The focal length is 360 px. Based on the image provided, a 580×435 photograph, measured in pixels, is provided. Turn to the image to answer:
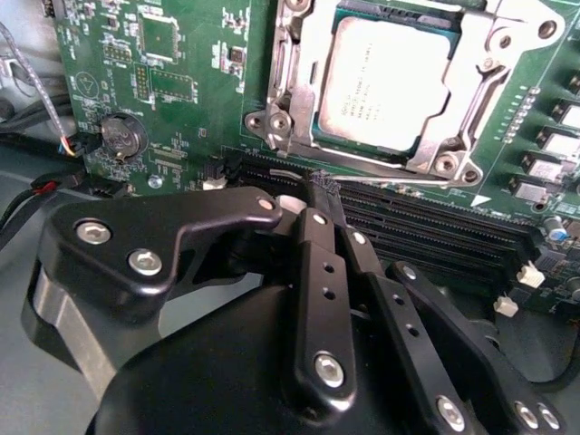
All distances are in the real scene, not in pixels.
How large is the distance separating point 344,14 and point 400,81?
0.098 feet

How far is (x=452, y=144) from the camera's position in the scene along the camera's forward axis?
13.9cm

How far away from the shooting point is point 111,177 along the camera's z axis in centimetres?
20.0

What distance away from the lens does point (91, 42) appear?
0.512 ft

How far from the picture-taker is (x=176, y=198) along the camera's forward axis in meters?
0.094

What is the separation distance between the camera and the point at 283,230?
0.366 ft

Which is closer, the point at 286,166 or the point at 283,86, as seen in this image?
the point at 283,86

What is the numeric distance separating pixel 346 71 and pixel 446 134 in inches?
1.76

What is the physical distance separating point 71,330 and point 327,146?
114 millimetres

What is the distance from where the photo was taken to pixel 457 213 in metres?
0.157

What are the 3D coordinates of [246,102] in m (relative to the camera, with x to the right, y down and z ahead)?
(-0.019, -0.049, 0.155)

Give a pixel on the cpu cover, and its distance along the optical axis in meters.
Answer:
(471, 119), 0.131 meters

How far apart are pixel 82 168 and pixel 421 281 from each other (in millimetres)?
186

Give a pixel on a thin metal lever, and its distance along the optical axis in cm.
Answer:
[382, 179], 15.6 cm

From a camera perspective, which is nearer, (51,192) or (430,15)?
(430,15)

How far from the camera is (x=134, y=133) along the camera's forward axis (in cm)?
17.1

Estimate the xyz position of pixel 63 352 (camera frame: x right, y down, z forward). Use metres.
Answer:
(-0.049, 0.030, 0.077)

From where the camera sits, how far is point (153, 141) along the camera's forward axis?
0.178m

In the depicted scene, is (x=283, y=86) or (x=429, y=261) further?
(x=429, y=261)
